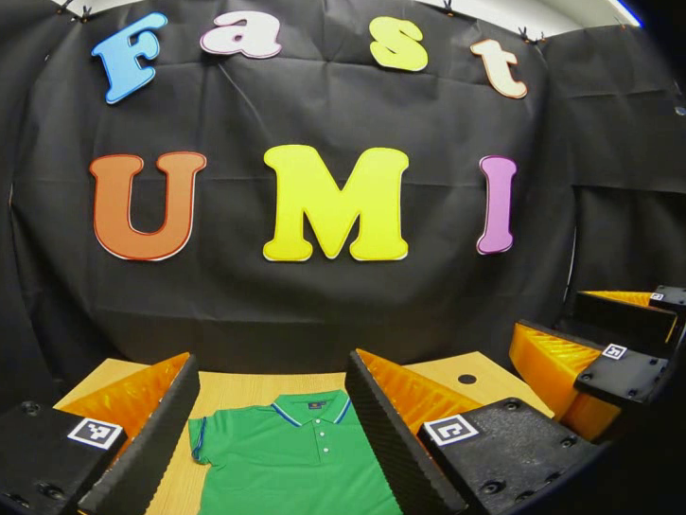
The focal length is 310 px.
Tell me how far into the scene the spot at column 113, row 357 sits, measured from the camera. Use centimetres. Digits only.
59.4
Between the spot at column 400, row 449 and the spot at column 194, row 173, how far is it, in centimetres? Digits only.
65.3
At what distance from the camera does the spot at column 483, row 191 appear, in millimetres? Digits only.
738
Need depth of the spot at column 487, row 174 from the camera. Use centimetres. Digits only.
73.2
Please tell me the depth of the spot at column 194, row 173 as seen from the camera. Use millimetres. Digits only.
567
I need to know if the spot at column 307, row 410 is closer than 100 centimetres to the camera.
yes
